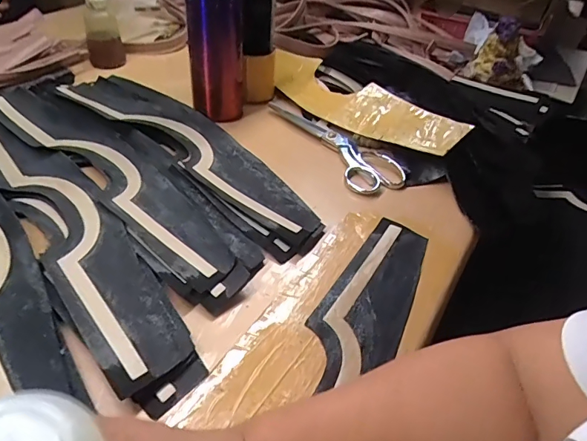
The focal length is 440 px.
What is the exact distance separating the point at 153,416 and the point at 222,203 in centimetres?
22.9

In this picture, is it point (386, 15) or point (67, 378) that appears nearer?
point (67, 378)

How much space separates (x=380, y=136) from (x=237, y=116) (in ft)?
0.692

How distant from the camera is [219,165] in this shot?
53.6 cm

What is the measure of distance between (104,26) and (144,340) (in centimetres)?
56.7

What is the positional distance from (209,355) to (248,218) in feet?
0.519

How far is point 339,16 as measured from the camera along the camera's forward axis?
0.871m

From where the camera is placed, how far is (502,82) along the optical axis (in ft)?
2.432

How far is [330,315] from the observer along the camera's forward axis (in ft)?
1.313

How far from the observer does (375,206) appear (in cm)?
52.3

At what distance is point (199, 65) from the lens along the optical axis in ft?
1.983

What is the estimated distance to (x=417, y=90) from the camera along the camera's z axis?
2.039 ft

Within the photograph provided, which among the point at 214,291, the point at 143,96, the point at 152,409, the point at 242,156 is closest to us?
the point at 152,409

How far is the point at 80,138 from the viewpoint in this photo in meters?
0.558

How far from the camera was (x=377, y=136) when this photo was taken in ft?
1.947

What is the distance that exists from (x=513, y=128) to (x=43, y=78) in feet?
2.311

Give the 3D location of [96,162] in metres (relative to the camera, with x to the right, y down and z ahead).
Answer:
(-0.234, -0.069, 0.530)

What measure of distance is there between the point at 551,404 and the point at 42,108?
25.48 inches

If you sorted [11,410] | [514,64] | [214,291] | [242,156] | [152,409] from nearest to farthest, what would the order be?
[11,410], [152,409], [214,291], [242,156], [514,64]

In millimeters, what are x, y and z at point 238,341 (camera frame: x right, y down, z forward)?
(-47, 103, 381)

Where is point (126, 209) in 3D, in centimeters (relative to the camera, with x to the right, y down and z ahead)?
(-17.4, -1.1, 46.6)

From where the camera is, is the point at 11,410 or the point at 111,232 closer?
the point at 11,410

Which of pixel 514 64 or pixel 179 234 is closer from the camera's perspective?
pixel 179 234
